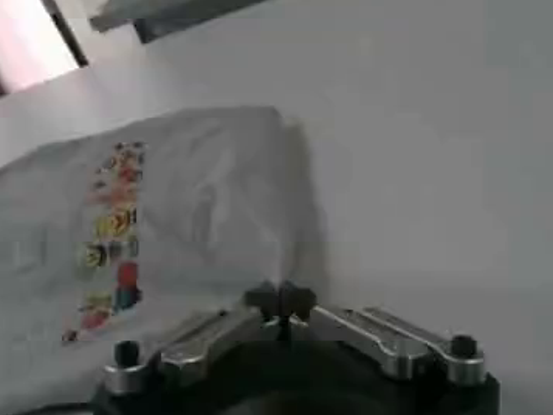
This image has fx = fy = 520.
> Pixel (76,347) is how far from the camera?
about 22.5 centimetres
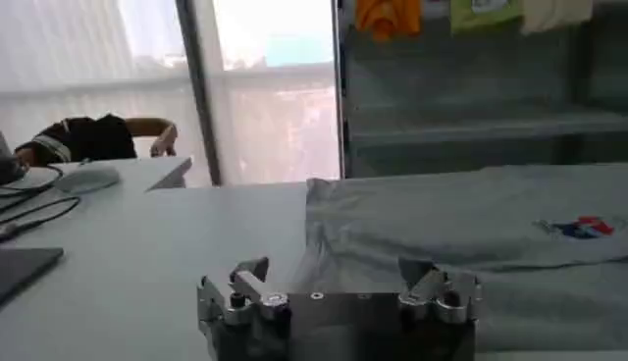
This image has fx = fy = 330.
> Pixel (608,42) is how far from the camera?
about 112.5 centimetres
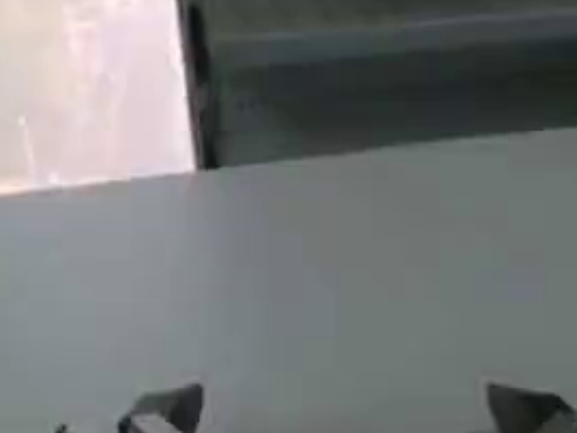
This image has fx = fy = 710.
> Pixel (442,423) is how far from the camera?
about 23.4 centimetres
